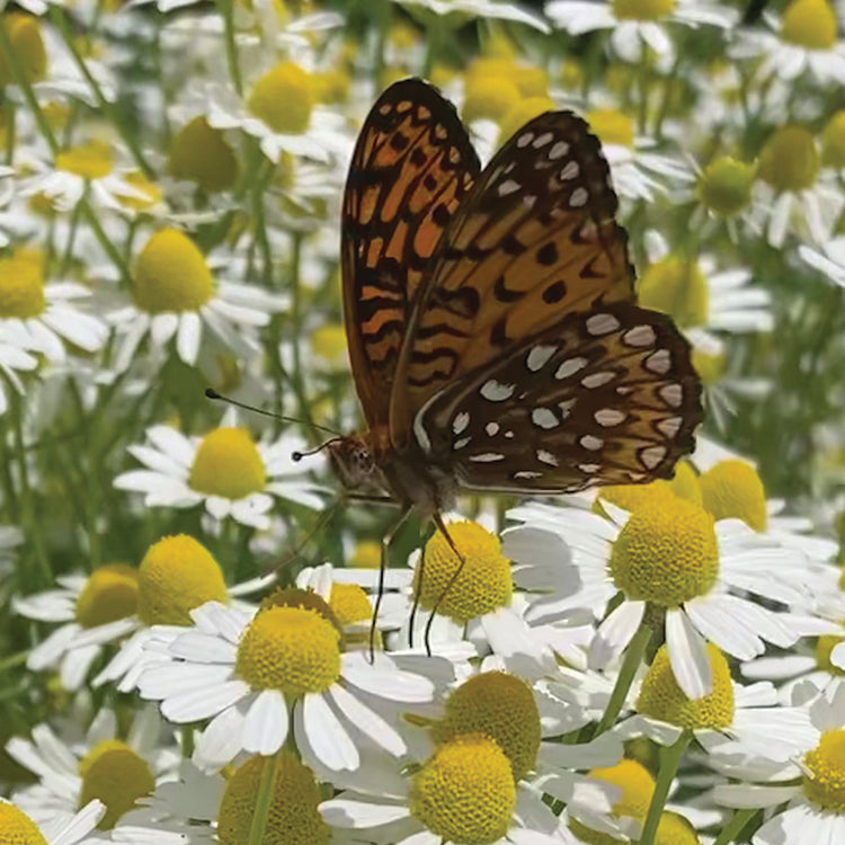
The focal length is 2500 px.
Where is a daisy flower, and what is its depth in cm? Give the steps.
Pixel: (679, 583)
Edge pixels: (508, 515), (824, 632)
Span in pixels = sqrt((824 - 508)**2 + (632 - 515)**2) = 337 px
Real span ~ 2.5 cm
Distance from the camera = focal length * real span / span in pixels = 2500 * 2.5 / 337 = 18.5 cm
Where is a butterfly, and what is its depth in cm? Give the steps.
Pixel: (498, 316)
Edge pixels: (400, 82), (572, 491)
Span in pixels = sqrt((572 - 400)**2 + (491 - 82)**2) = 444 px
Real span ~ 3.4 cm
Distance from the camera = focal length * real span / span in pixels = 2500 * 3.4 / 444 = 19.1 cm
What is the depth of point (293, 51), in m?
0.28
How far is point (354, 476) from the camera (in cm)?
19.6
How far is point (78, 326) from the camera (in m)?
0.24
